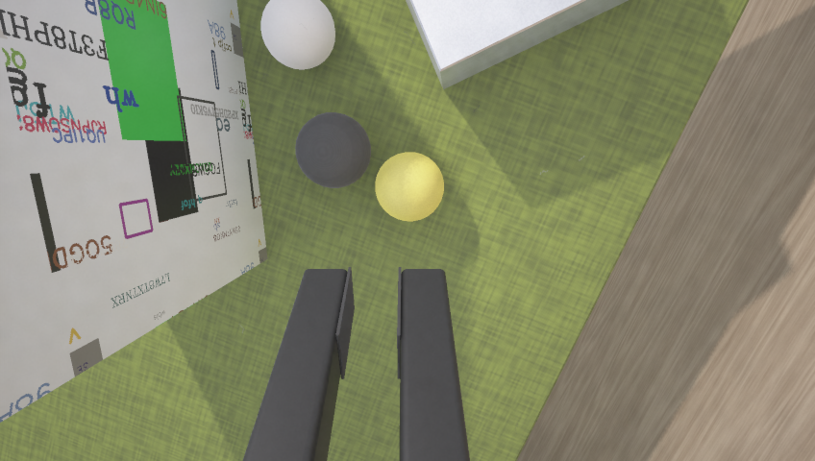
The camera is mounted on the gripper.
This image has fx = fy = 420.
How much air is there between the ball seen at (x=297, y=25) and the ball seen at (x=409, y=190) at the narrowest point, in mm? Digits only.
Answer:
66
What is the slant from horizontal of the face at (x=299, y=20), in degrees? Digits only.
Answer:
21
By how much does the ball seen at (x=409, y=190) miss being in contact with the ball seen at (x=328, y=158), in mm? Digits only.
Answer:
7
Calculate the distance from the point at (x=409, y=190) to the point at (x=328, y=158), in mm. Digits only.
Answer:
46
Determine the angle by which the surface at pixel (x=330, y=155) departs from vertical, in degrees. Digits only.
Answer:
79
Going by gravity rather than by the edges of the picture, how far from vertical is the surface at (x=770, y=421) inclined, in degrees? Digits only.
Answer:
0
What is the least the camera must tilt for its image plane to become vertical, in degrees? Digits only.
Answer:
77
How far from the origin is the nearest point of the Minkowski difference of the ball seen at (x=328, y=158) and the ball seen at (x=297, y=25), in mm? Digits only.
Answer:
26
